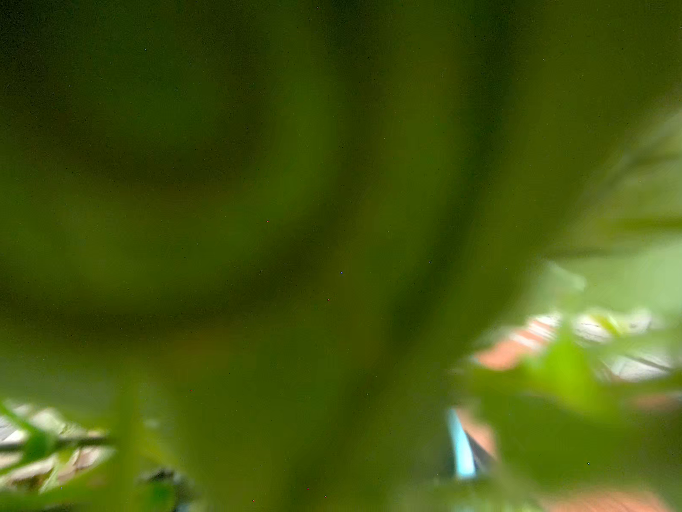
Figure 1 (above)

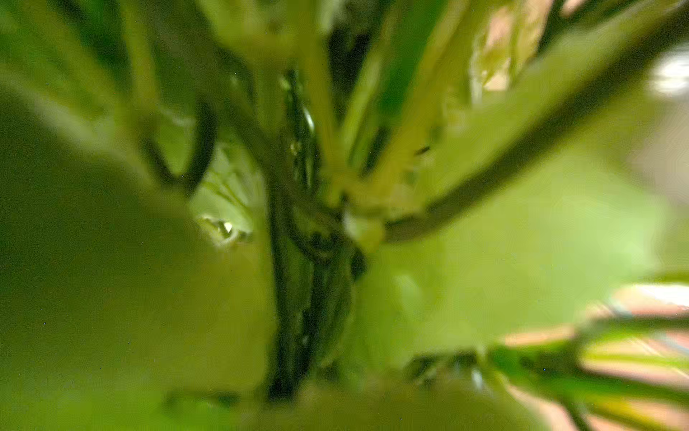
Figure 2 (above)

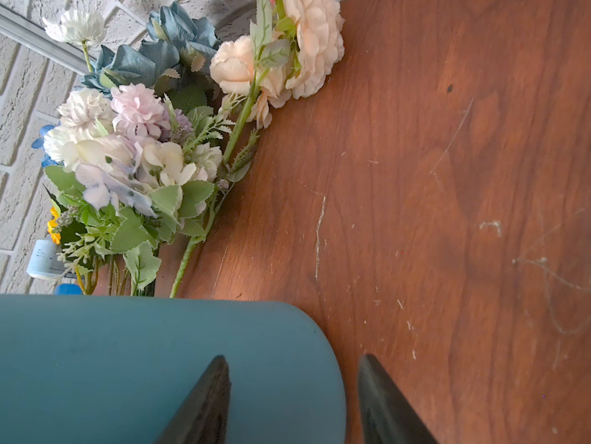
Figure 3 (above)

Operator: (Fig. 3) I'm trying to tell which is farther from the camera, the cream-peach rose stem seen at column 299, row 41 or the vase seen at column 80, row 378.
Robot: The farther one is the cream-peach rose stem.
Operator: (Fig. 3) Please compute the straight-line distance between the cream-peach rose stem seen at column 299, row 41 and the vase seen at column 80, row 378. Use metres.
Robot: That's roughly 0.208 metres.
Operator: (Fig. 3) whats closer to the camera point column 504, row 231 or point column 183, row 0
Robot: Point column 504, row 231 is nearer.
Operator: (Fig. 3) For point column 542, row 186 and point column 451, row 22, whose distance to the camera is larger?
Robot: My answer is point column 451, row 22.
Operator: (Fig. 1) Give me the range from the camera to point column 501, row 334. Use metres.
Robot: It's about 0.069 metres away.
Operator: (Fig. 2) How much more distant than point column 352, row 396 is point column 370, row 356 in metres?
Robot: Estimated 0.030 metres.
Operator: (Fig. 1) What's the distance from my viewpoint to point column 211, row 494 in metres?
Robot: Around 0.063 metres.
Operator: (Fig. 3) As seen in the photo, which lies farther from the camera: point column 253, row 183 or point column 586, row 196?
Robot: Point column 253, row 183 is the farther one.
